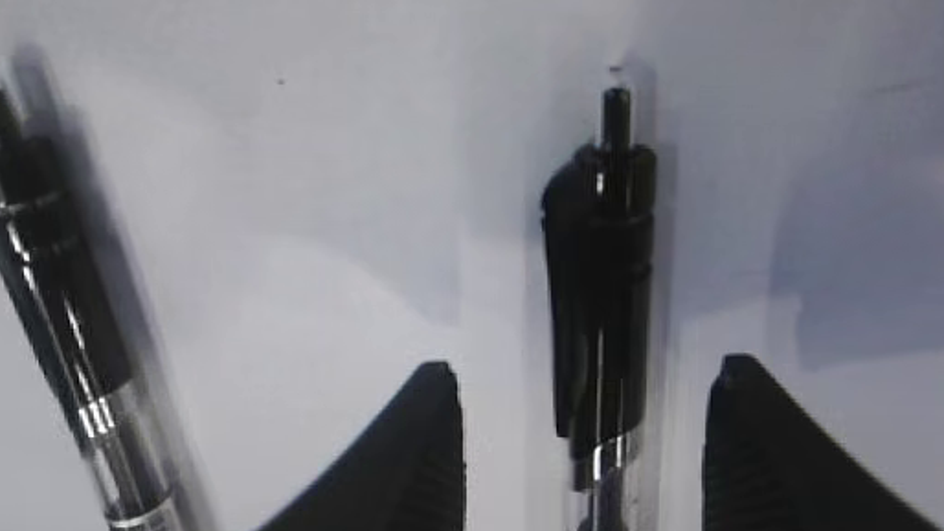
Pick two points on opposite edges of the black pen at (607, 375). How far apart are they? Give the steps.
Physical size ≈ 1.4 cm
Edge pixels: (553, 375), (647, 375)
Size in pixels = 647 - 553 = 94 px
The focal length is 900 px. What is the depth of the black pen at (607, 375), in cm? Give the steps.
Distance from the camera = focal length * physical size / size in pixels = 900 * 1.4 / 94 = 13.4 cm
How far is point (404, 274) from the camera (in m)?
0.141
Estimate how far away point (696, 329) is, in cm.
13.6
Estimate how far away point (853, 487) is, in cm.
8.4
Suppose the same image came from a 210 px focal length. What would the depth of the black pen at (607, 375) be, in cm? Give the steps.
Distance from the camera = focal length * physical size / size in pixels = 210 * 1.4 / 94 = 3.1 cm
